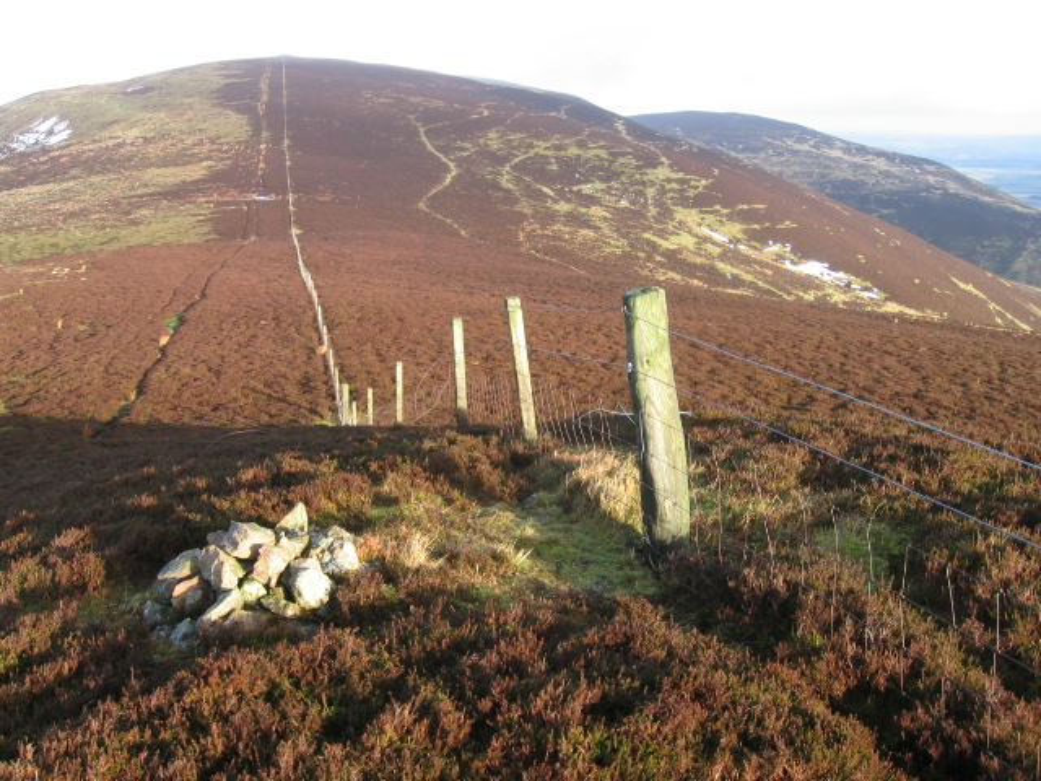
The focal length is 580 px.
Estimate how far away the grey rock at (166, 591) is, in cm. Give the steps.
Endpoints: (155, 581), (182, 581)
Actual size ~ 21.0 cm
Apparent size = 182 - 155 = 27 px
Depth = focal length * actual size / apparent size = 580 * 21.0 / 27 = 451.1 cm
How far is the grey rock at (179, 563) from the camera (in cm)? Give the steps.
Endpoints: (156, 576), (199, 557)
Actual size ~ 36.2 cm
Apparent size = sqrt((199 - 156)**2 + (576 - 557)**2) = 47 px
Depth = focal length * actual size / apparent size = 580 * 36.2 / 47 = 446.7 cm
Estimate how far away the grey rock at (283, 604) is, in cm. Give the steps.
Endpoints: (270, 590), (297, 618)
Actual size ~ 28.2 cm
Apparent size = sqrt((297 - 270)**2 + (618 - 590)**2) = 39 px
Depth = focal length * actual size / apparent size = 580 * 28.2 / 39 = 419.4 cm
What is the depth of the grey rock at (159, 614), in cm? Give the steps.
Endpoints: (140, 613), (174, 613)
Actual size ~ 24.5 cm
Apparent size = 174 - 140 = 34 px
Depth = focal length * actual size / apparent size = 580 * 24.5 / 34 = 417.9 cm
